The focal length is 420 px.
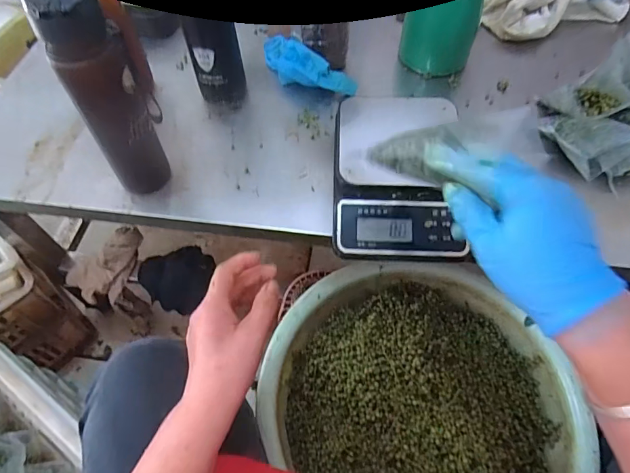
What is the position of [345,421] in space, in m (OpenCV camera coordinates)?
(0.036, 0.220, 0.502)

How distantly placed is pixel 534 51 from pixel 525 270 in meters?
0.565

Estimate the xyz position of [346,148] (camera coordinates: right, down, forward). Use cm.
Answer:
(3.7, -10.3, 49.1)

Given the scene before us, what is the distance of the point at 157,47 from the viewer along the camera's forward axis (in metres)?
0.685

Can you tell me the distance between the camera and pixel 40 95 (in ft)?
2.027

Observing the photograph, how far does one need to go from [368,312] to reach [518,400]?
0.699 feet

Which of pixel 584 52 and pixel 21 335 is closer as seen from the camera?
pixel 584 52

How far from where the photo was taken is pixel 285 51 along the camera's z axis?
0.626 meters

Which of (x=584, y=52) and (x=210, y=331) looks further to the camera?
(x=584, y=52)

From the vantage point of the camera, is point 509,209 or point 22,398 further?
point 22,398

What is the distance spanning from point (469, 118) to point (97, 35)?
1.497 feet

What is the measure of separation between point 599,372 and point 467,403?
0.288m

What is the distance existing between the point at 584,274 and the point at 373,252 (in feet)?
0.780

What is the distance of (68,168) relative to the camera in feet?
1.812

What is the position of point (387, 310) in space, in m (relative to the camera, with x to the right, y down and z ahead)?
(0.096, 0.099, 0.563)

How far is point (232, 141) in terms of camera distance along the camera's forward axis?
57.1cm

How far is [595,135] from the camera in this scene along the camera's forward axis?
1.636 ft

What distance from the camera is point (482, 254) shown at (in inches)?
10.49

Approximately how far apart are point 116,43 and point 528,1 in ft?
2.042

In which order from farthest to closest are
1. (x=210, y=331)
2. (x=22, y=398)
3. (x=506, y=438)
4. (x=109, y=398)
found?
(x=22, y=398) → (x=506, y=438) → (x=109, y=398) → (x=210, y=331)

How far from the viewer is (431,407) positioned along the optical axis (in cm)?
48.6

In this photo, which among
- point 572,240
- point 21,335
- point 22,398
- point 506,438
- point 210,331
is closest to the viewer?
point 572,240

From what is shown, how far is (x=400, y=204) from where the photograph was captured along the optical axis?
46.8cm
